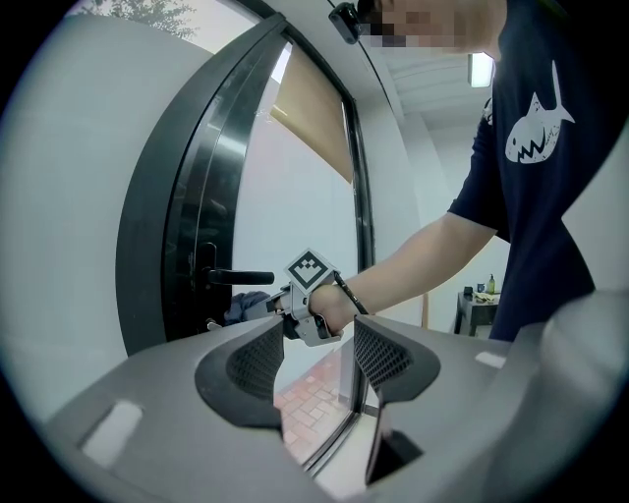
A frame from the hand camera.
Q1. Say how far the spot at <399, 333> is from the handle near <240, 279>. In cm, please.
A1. About 24.0 cm, straight-line.

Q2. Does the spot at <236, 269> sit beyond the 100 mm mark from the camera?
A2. yes

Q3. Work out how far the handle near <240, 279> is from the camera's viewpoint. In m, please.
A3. It's about 0.233 m away.

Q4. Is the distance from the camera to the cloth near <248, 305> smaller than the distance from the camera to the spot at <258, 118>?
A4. yes

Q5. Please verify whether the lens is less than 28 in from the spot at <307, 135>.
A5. yes

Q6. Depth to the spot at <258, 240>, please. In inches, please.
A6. 13.1 in from the camera.

